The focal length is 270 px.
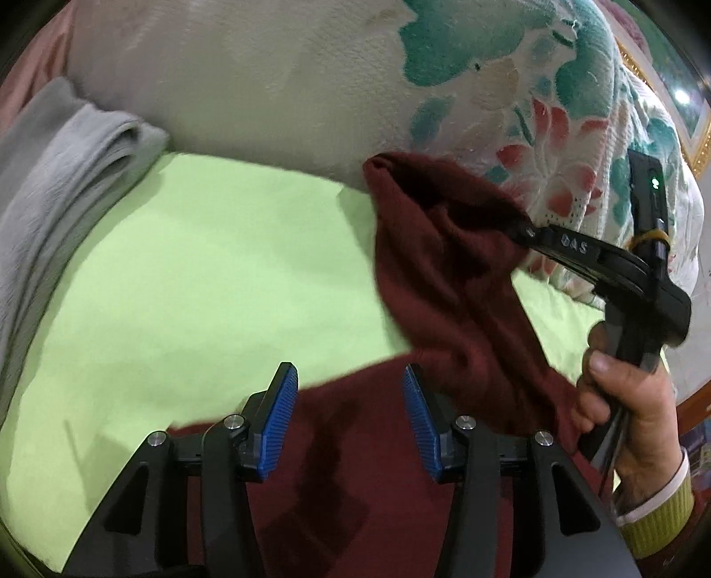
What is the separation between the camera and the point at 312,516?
4.67 inches

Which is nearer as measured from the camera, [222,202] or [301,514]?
[301,514]

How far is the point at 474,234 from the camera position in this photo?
0.663 ft

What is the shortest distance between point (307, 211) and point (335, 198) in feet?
0.10

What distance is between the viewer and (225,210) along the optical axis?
0.651 ft

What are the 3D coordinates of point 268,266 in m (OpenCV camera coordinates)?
(-0.059, -0.023, 0.192)

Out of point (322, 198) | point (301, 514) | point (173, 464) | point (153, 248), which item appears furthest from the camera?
point (322, 198)

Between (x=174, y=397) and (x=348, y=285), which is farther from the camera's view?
(x=348, y=285)

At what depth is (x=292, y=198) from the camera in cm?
22.1

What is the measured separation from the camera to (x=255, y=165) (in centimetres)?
22.5

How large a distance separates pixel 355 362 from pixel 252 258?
0.10m

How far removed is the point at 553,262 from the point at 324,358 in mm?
321

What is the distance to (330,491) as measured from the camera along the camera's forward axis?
13.0 centimetres

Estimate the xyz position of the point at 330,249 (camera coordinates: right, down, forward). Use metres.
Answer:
(-0.016, -0.040, 0.215)

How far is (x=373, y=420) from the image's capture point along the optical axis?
6.11 inches

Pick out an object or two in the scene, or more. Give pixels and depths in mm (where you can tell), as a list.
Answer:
- folded grey blanket (58, 187)
- maroon sweater (391, 480): 142 mm
- green sheet (200, 289): 168 mm

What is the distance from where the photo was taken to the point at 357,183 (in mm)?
253

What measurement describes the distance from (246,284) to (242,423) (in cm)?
12.5
